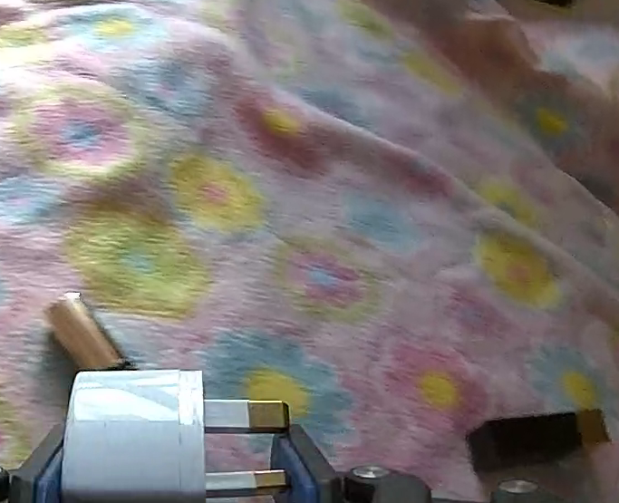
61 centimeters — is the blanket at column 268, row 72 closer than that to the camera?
Yes.

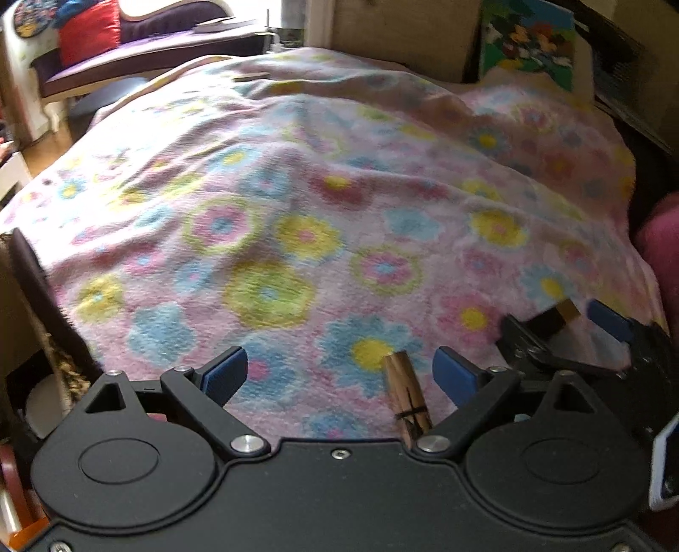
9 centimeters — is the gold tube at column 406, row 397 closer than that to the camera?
No.

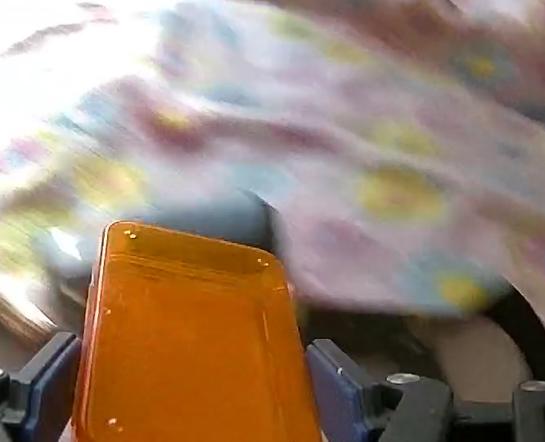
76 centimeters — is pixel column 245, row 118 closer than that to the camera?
Yes.

